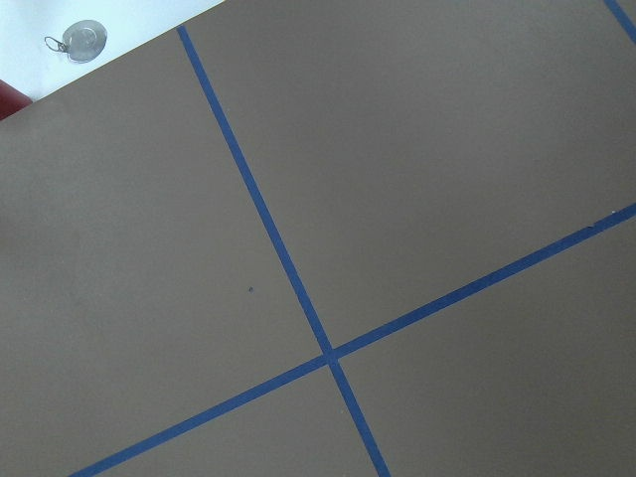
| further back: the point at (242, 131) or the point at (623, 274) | the point at (242, 131) |
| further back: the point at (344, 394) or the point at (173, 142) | the point at (173, 142) |
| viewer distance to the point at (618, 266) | 41.3 cm |
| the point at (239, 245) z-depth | 46.6 cm |
